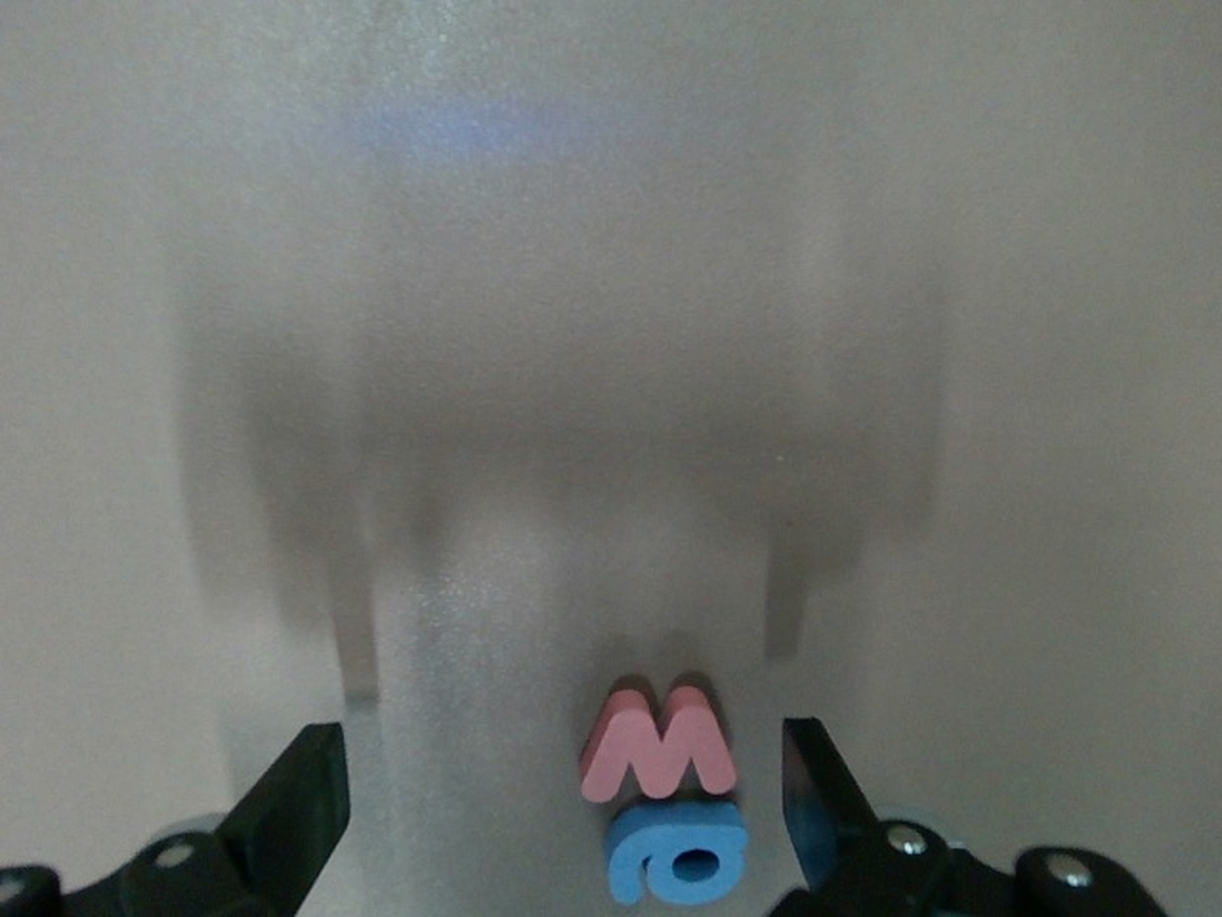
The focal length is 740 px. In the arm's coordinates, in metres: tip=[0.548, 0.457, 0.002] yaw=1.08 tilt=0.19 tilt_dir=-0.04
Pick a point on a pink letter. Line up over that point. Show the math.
Pink letter: at (625, 736)
Going straight down, the gripper lands at: (566, 712)
Error right in the picture ≈ 0.013 m
Error up in the picture ≈ -0.003 m
Picture right, in the arm's axes = (cos(yaw), sin(yaw)) = (cos(1.08), sin(1.08)) = (0.471, 0.882)
Picture up, in the arm's axes = (-sin(yaw), cos(yaw)) = (-0.882, 0.471)
Move = error right · picture right + error up · picture up = 0.013 · (0.471, 0.882) + (-0.003) · (-0.882, 0.471) = (0.009, 0.010) m
New position = tip + move = (0.548, 0.457) + (0.009, 0.010) = (0.557, 0.467) m
Length of the move = √(0.009² + 0.010²) = 0.013 m
Lined up before the move (within 0.02 m)? 0.013 < 0.02, so yes
